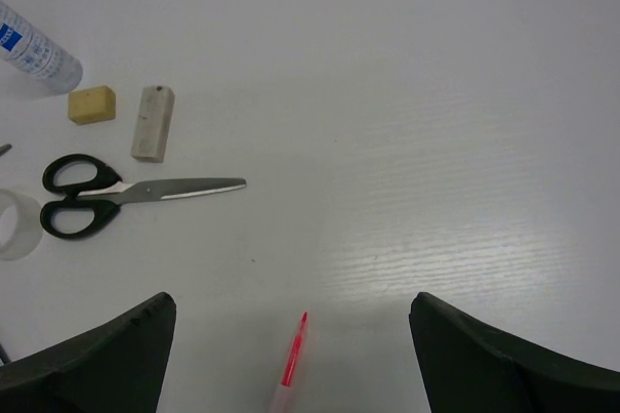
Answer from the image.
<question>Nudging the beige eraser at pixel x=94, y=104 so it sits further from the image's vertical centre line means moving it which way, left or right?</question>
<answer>Left</answer>
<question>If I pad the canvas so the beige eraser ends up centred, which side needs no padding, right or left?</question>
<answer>Right</answer>
